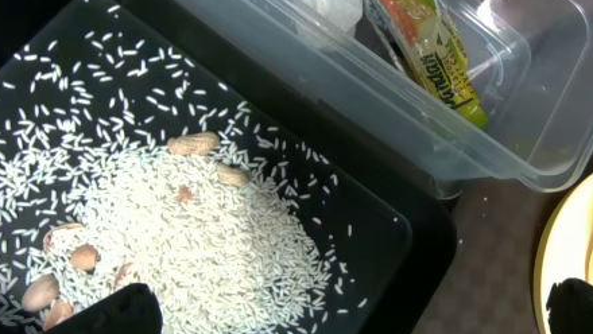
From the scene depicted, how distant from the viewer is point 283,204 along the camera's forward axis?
0.26 metres

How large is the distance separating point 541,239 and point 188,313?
23.1 centimetres

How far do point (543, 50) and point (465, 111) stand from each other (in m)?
0.07

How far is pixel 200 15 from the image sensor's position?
0.24 meters

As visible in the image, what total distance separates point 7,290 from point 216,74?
0.15 m

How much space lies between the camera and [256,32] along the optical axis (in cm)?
22.2

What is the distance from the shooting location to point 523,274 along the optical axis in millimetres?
278

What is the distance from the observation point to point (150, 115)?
258mm

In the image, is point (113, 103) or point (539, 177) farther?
point (113, 103)

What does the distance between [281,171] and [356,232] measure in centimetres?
5.9

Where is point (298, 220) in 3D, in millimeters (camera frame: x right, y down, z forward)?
(2, 31, 263)

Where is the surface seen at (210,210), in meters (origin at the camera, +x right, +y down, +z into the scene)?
(-0.047, 0.024, 0.256)

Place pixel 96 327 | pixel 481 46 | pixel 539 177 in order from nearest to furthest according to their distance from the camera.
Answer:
pixel 96 327
pixel 539 177
pixel 481 46

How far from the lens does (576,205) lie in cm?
27.9

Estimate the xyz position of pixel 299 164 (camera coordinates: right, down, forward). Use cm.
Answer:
(0.3, -0.1, 26.8)

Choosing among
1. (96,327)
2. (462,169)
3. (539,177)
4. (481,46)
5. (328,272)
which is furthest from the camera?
(481,46)

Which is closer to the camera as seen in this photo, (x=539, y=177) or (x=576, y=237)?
(x=539, y=177)

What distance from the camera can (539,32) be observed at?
10.86 inches

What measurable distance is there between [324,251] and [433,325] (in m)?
0.08

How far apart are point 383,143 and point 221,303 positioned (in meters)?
0.13

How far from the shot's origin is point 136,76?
0.26m

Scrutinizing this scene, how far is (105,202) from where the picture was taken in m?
0.25

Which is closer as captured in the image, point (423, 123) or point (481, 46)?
point (423, 123)
